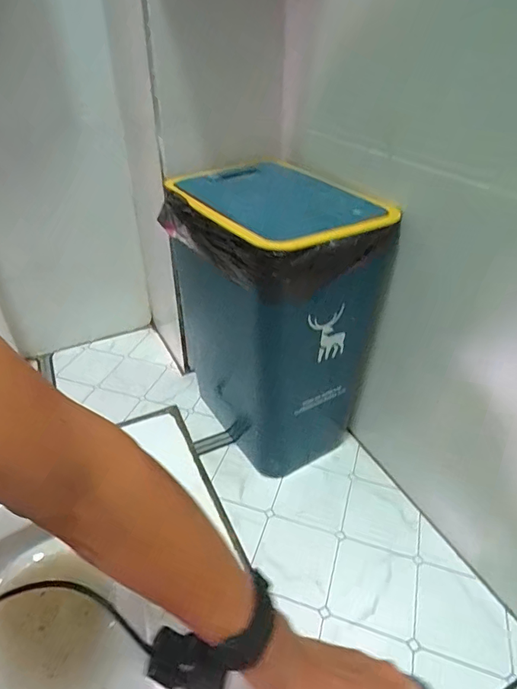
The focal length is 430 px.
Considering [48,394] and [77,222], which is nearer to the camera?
[48,394]

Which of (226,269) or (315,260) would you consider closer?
(315,260)

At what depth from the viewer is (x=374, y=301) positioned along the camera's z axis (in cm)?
47.7

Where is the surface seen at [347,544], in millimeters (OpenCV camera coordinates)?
(105, 235, 502)

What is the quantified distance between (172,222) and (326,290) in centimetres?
18.7

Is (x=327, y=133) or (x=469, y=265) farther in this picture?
(x=327, y=133)

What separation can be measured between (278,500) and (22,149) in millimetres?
615

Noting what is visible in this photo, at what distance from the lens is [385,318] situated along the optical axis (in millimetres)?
549

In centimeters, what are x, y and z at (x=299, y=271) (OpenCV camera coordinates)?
(3.7, -6.5, 38.3)

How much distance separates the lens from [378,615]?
1.446 ft

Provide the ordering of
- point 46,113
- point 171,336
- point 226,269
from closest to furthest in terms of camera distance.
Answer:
point 226,269 → point 46,113 → point 171,336

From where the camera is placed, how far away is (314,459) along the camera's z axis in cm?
59.7

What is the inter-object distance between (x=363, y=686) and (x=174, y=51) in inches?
25.40

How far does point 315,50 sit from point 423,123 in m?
0.182

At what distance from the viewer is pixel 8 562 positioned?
543mm

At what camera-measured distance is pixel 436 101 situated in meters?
0.296

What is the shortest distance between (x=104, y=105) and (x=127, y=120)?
2.36 inches

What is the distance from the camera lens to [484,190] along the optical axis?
1.194 ft

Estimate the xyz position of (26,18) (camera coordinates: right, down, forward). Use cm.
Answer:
(-26.8, -37.7, 49.4)

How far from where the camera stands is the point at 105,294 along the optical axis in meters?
0.771

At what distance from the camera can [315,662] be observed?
13.50 inches

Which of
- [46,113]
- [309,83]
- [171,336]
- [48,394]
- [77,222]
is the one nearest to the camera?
[48,394]

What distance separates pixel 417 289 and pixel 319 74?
0.848ft
